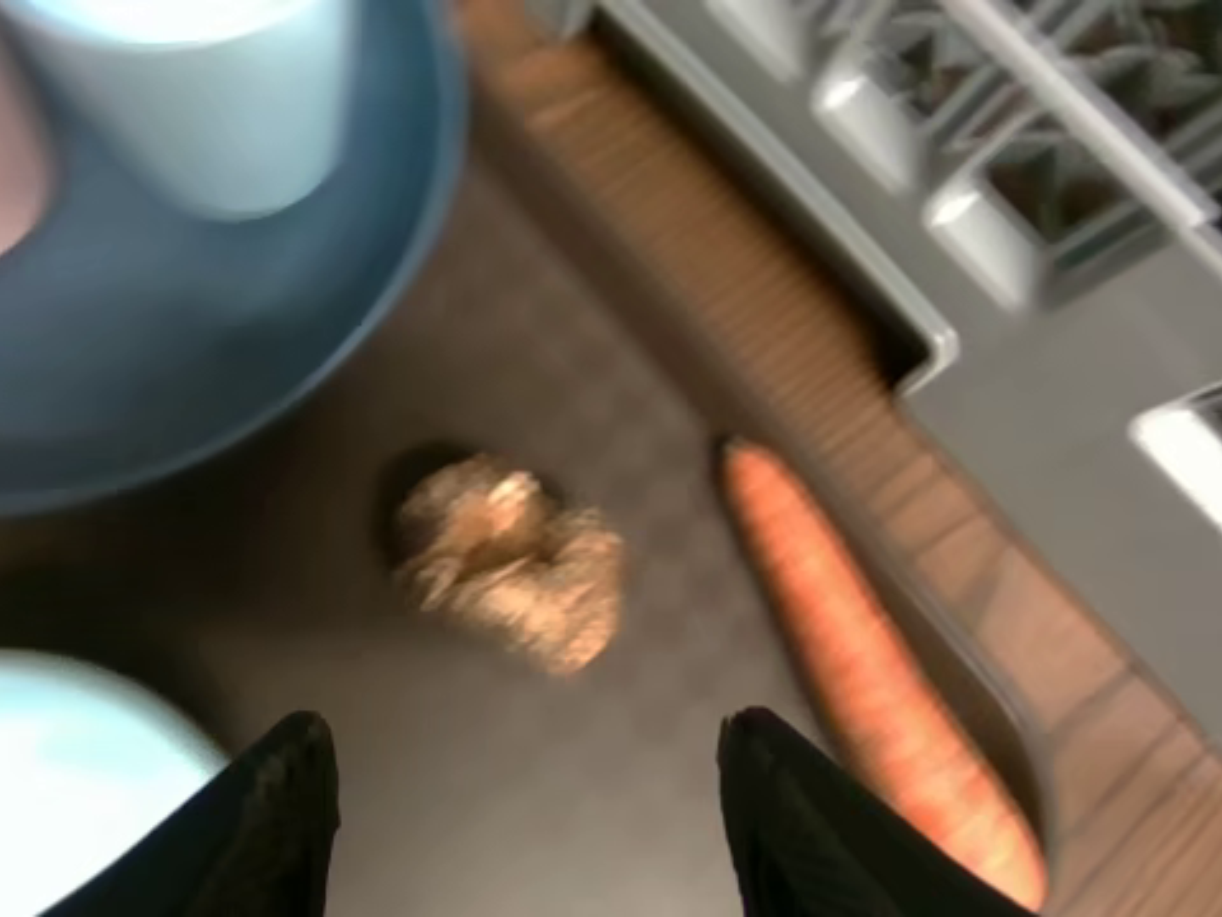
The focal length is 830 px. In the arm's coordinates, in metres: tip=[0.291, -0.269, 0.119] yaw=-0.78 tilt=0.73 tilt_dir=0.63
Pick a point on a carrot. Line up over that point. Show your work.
Carrot: at (907, 747)
Going straight down, the gripper lands at: (455, 714)
Error right in the image ≈ 0.110 m
Error up in the image ≈ -0.006 m
Image right, in the arm's axes = (cos(yaw), sin(yaw)) = (cos(-0.78), sin(-0.78)) = (0.711, -0.703)
Image up, in the arm's axes = (-sin(yaw), cos(yaw)) = (0.703, 0.711)
Move = error right × image right + error up × image up = 0.110 × (0.711, -0.703) + (-0.006) × (0.703, 0.711) = (0.074, -0.082) m
New position = tip + move = (0.291, -0.269) + (0.074, -0.082) = (0.365, -0.351) m
Distance to move = √(0.074² + (-0.082)²) = 0.110 m
Already lined up (within 0.02 m)? 0.110 ≥ 0.02, so no
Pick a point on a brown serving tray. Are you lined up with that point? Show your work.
Brown serving tray: at (528, 778)
Going straight down, the gripper lands at: (455, 714)
Error right in the image ≈ 0.020 m
Error up in the image ≈ -0.016 m
Image right, in the arm's axes = (cos(yaw), sin(yaw)) = (cos(-0.78), sin(-0.78)) = (0.711, -0.703)
Image up, in the arm's axes = (-sin(yaw), cos(yaw)) = (0.703, 0.711)
Move = error right × image right + error up × image up = 0.020 × (0.711, -0.703) + (-0.016) × (0.703, 0.711) = (0.003, -0.025) m
New position = tip + move = (0.291, -0.269) + (0.003, -0.025) = (0.294, -0.294) m
Distance to move = √(0.003² + (-0.025)²) = 0.025 m
Lined up (within 0.02 m)? 0.025 ≥ 0.02, so no
